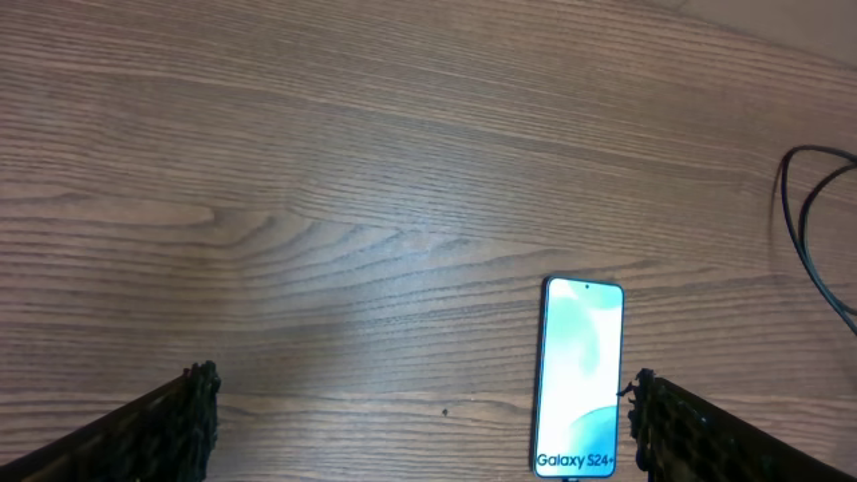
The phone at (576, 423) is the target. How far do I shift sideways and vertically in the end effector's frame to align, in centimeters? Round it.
Right by 12 cm, then down by 21 cm.
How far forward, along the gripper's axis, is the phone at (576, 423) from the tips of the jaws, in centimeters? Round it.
Approximately 18 cm.
